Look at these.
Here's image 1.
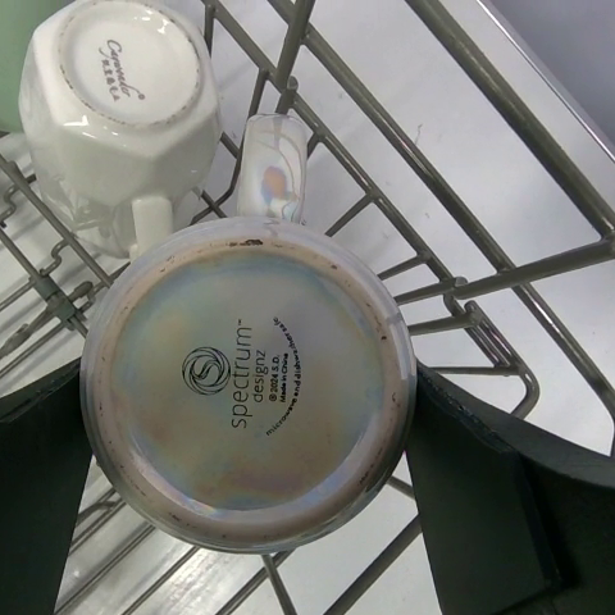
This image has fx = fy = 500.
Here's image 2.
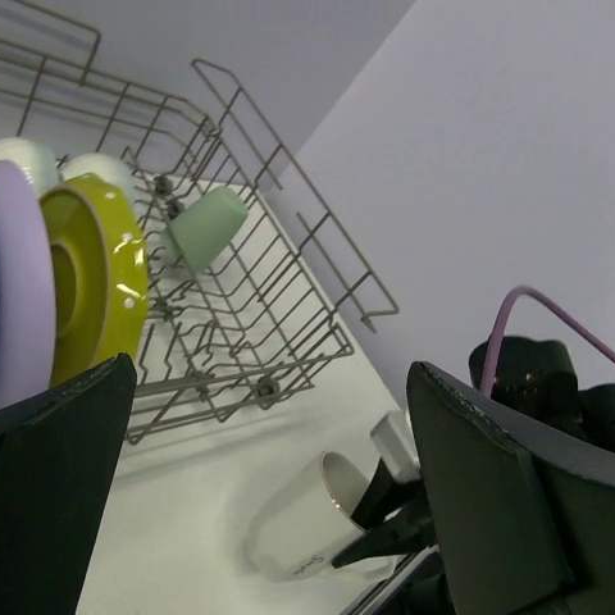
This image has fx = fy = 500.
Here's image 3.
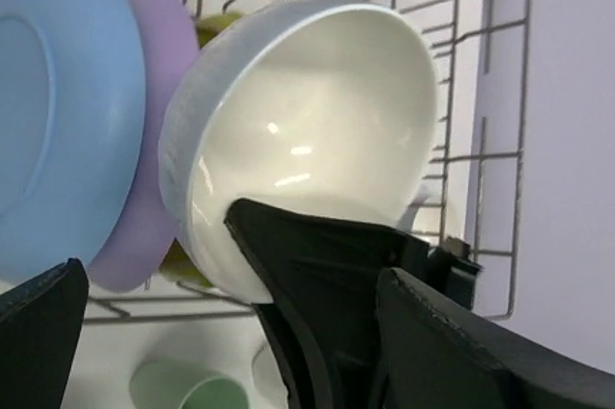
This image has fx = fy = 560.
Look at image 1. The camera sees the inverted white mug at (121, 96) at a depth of 16.9 centimeters.
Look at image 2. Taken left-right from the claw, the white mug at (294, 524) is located 1.0 centimeters right.
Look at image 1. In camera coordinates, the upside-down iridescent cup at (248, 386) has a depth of 12.0 centimeters.
